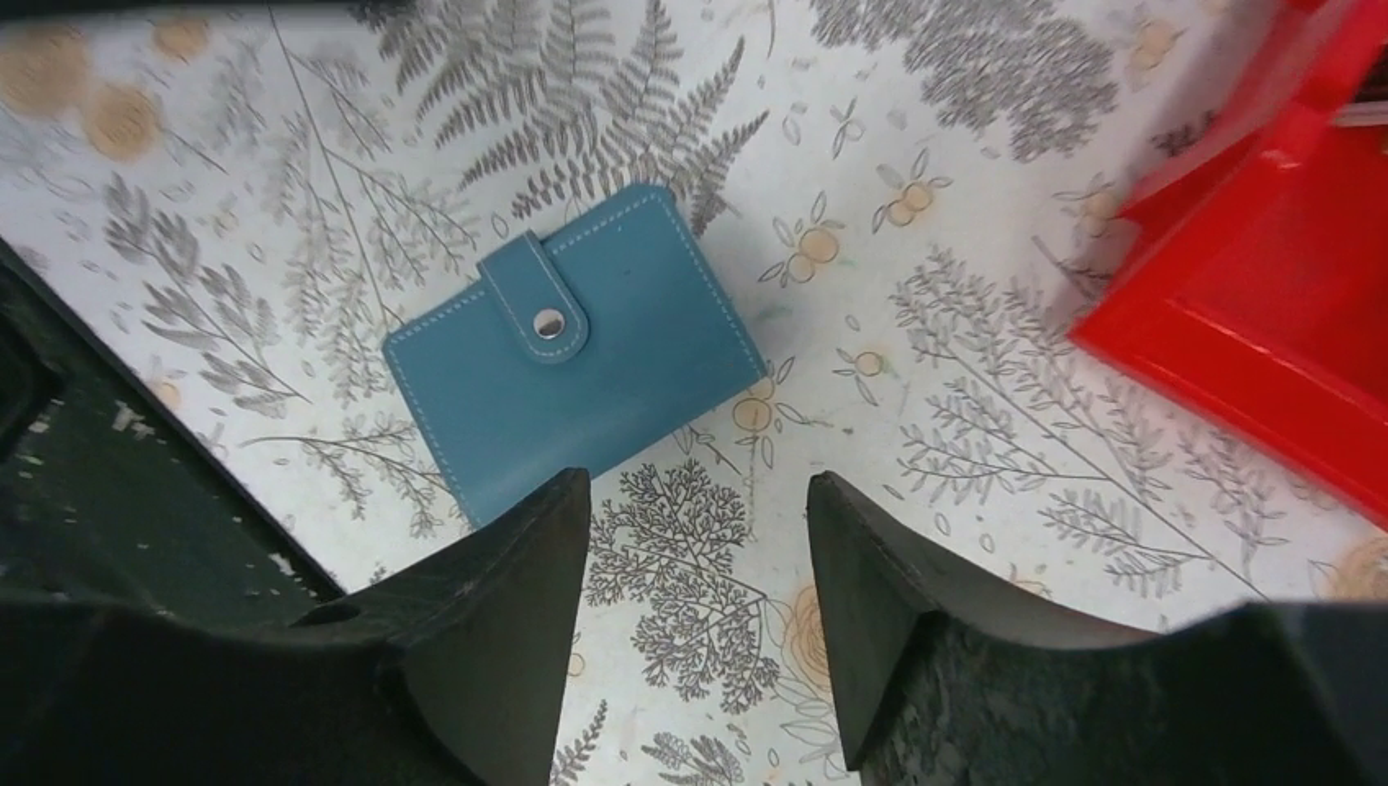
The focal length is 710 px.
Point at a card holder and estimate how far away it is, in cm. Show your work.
Pixel: (573, 369)
Opposite edges: (421, 431), (711, 272)
Apparent size = sqrt((711 - 421)**2 + (431 - 272)**2) = 331 px
Physical size ~ 10.3 cm
Distance from the camera = focal length * physical size / apparent size = 710 * 10.3 / 331 = 22.1 cm
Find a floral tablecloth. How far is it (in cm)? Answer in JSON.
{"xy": [917, 99], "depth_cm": 23.9}
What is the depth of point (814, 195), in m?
0.239
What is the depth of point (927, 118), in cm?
23.8
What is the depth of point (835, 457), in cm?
23.3
